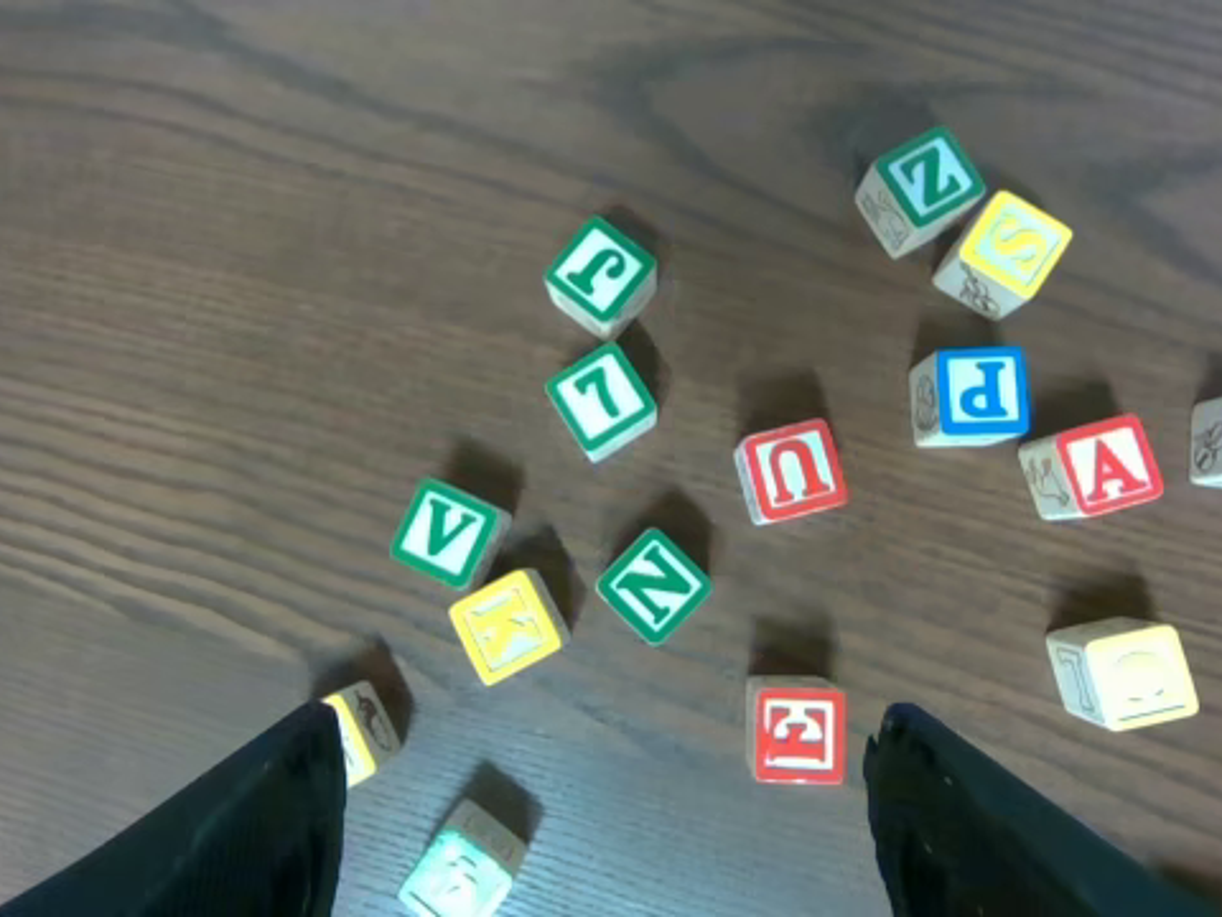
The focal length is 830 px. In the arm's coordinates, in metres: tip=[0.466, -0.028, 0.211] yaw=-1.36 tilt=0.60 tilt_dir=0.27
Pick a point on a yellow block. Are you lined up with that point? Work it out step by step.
Yellow block: pixel (505, 620)
Where the gripper would land, going straight down: (618, 633)
Error right in the picture ≈ -0.039 m
Error up in the picture ≈ 0.005 m
Picture right, in the arm's axes = (cos(yaw), sin(yaw)) = (cos(-1.36), sin(-1.36)) = (0.209, -0.978)
Picture up, in the arm's axes = (-sin(yaw), cos(yaw)) = (0.978, 0.209)
Move = error right · picture right + error up · picture up = -0.039 · (0.209, -0.978) + 0.005 · (0.978, 0.209) = (-0.003, 0.039) m
Goal = tip + move = (0.466, -0.028) + (-0.003, 0.039) = (0.463, 0.011) m
Distance to move = √((-0.003)² + 0.039²) = 0.039 m
Lined up (within 0.02 m)? 0.039 ≥ 0.02, so no
